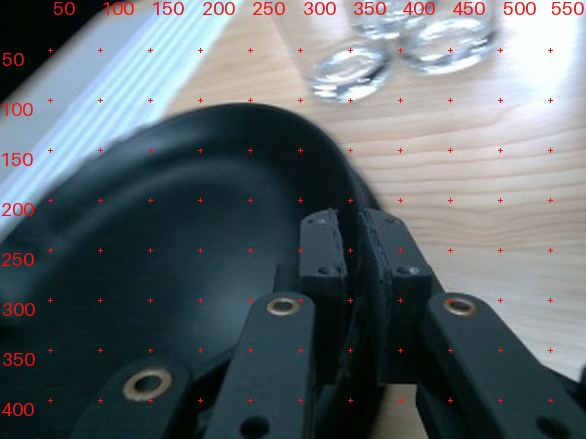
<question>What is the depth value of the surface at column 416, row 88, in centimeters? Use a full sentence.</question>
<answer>The surface at column 416, row 88 is at a depth of 23.0 cm.</answer>
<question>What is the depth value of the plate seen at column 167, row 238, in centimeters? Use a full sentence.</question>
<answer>The plate seen at column 167, row 238 lies at roughly 20.3 cm from the camera.</answer>
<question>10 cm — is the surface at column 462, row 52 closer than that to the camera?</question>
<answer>nope</answer>
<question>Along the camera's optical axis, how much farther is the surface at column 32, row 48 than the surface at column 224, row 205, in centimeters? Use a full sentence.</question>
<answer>The surface at column 32, row 48 is more remote from the camera than the surface at column 224, row 205 by 98.4 cm.</answer>
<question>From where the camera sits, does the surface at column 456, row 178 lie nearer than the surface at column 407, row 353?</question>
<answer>nope</answer>
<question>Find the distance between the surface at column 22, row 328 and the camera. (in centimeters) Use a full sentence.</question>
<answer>The camera is separated from the surface at column 22, row 328 by 20.3 cm.</answer>
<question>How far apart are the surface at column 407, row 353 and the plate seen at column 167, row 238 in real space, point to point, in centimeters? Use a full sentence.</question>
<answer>The vector from the surface at column 407, row 353 to the plate seen at column 167, row 238 has a length of 15.2 cm.</answer>
